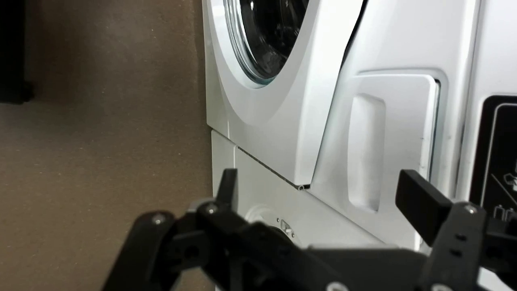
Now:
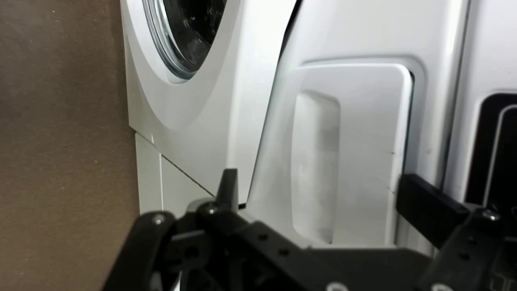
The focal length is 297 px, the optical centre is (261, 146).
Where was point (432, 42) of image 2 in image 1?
[453, 59]
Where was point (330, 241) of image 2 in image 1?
[376, 210]
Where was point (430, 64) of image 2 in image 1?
[450, 74]
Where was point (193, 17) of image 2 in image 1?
[266, 33]
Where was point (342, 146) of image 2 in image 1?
[387, 135]
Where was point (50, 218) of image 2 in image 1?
[144, 198]
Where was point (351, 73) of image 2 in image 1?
[394, 81]
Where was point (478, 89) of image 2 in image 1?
[481, 91]
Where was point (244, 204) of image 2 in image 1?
[309, 185]
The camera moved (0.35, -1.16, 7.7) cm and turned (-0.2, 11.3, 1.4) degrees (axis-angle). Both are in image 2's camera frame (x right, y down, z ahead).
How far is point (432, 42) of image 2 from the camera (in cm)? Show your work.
Match in image 1: (453, 59)
Lens distortion: small
Corrected for the turn = (453, 59) rotated by (0.2, -11.3, -1.4) degrees = (377, 63)
Shift in x = 377 - 432 = -55 px
Pixels from centre = 377 - 261 = 116 px
Depth = (focal length × move right - pixels from centre × move ahead) / shift = (297 × 0.35 - 116 × 7.7) / (-55) = (103.95 - 893.2) / (-55) = -789.25 / (-55) = 14.3 cm
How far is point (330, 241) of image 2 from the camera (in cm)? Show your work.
Match in image 1: (376, 210)
Lens distortion: small
Corrected for the turn = (376, 210) rotated by (0.2, -11.3, -1.4) degrees = (314, 204)
Shift in y = 204 - 241 = -37 px
Pixels from centre = 204 - 146 = 58 px
Depth = (focal length × move down - pixels from centre × move ahead) / shift = (297 × (-1.16) - 58 × 7.7) / (-37) = (-344.52 - 446.6) / (-37) = -791.12 / (-37) = 21.4 cm
